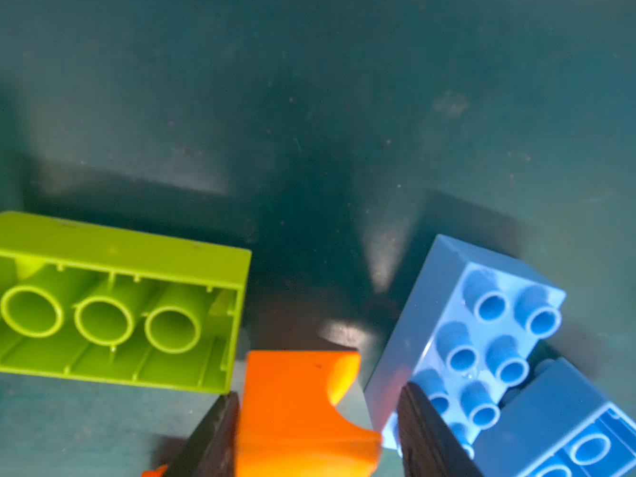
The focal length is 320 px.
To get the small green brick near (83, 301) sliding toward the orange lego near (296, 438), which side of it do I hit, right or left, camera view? left
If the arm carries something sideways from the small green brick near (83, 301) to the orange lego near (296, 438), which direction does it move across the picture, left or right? right
